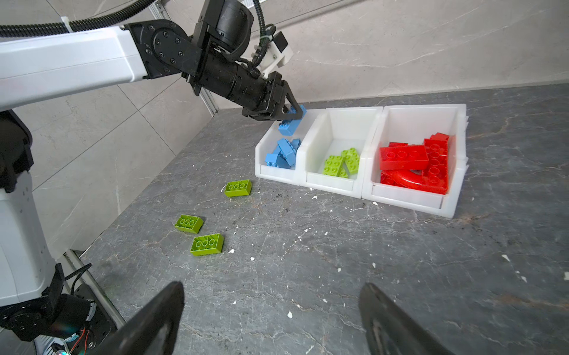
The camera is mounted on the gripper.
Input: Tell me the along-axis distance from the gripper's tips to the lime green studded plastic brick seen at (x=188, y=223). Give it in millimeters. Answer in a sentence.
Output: The lime green studded plastic brick seen at (x=188, y=223) lies ahead of the gripper tips, along the gripper axis, by 313 millimeters.
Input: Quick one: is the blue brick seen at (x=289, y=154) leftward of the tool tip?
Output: No.
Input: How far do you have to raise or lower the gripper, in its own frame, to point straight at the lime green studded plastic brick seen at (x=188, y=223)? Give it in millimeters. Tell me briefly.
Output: The gripper should go 215 millimeters down.
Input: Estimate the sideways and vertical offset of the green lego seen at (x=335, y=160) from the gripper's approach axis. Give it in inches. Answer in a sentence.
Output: It's 5.2 inches to the right and 2.8 inches down in the gripper's frame.
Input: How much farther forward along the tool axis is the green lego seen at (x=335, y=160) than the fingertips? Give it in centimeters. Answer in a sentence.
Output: The approach depth from the fingertips to the green lego seen at (x=335, y=160) is about 32.4 centimeters.
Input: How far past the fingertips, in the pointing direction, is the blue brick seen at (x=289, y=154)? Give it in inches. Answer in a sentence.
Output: Looking down the gripper's axis, the fingertips are behind the blue brick seen at (x=289, y=154) by 13.5 inches.
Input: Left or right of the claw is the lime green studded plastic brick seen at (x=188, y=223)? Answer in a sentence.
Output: Compared with the jaws, the lime green studded plastic brick seen at (x=188, y=223) is off to the left.
